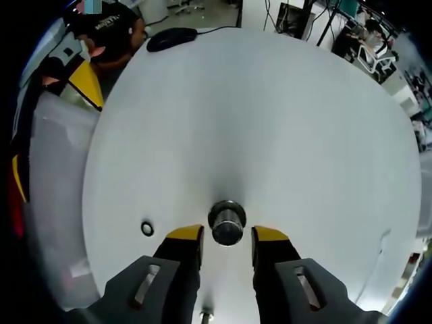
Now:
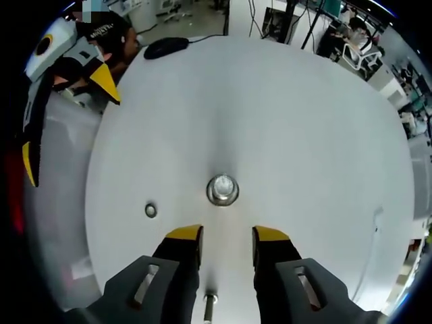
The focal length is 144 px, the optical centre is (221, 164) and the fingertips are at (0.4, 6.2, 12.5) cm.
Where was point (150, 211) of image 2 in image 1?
[147, 230]
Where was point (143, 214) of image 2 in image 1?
[139, 230]
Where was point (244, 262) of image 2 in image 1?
[243, 272]
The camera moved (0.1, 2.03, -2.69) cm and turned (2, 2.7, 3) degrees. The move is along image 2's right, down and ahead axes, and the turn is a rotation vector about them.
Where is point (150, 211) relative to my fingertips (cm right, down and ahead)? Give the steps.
Match in image 1: (147, 230)
Lens distortion: too large to triangulate
Depth by eye ≈ 16.3 cm
Right of the camera ≈ -9.1 cm
Down from the camera ≈ 6.1 cm
From the fingertips = (right, down, depth) - fingertips = (-9.1, 6.1, 16.3) - (0.4, 6.2, 12.5) = (-9.5, -0.1, 3.8) cm
Between the fingers? no
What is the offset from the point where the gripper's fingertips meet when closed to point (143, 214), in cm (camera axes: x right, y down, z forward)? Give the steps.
Match in image 1: (139, 230)
Lens distortion: too large to triangulate
Depth by eye ≈ 16.2 cm
Right of the camera ≈ -10.3 cm
Down from the camera ≈ 6.6 cm
From the fingertips = (right, down, depth) - fingertips = (-10.3, 6.6, 16.2) - (0.4, 6.2, 12.5) = (-10.7, 0.4, 3.7) cm
Between the fingers? no
